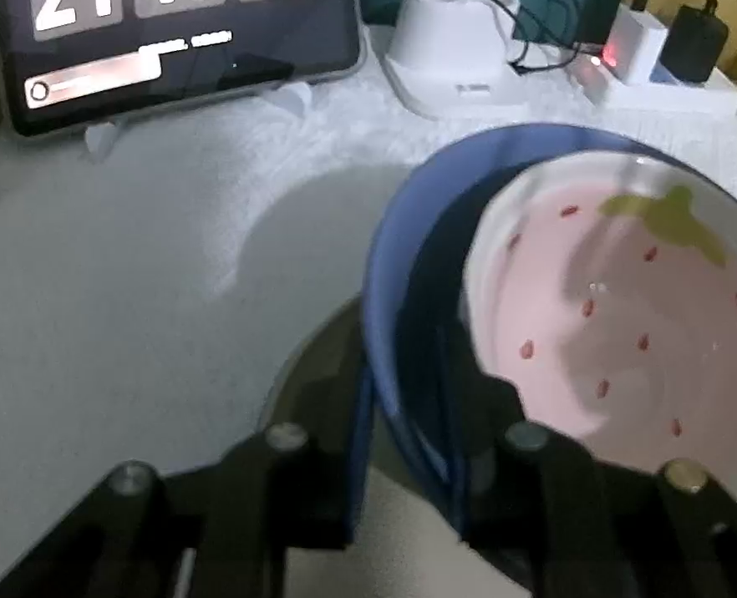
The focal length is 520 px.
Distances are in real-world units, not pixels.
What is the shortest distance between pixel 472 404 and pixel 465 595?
0.117 meters

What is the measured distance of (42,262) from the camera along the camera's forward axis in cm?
22.8

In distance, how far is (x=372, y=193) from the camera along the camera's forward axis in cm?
28.4

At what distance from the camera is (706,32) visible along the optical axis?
0.329m

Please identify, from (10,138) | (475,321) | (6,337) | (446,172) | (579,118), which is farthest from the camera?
(579,118)

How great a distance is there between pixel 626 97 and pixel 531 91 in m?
0.086

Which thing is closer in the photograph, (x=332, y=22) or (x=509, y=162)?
(x=509, y=162)

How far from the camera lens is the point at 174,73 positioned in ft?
0.919

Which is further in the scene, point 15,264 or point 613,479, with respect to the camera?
point 15,264

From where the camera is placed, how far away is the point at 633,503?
0.229 feet

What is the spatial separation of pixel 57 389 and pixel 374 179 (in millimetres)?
204

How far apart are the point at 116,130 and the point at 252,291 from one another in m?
0.147

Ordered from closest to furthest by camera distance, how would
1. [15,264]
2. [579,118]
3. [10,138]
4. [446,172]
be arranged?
1. [446,172]
2. [15,264]
3. [10,138]
4. [579,118]

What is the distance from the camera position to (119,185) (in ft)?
0.864

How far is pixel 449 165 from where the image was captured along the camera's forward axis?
0.485ft

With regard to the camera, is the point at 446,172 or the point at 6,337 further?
the point at 6,337

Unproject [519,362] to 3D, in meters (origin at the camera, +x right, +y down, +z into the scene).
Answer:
(0.050, 0.022, 0.166)

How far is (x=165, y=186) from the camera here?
267 millimetres

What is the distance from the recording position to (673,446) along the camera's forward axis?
0.147 metres

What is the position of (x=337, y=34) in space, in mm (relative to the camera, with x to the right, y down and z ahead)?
(-24, -178, 315)

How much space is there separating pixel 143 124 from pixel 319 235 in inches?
5.75

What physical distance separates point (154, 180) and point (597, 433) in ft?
0.829

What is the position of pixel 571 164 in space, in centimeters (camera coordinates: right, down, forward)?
(6.6, -4.2, 15.3)
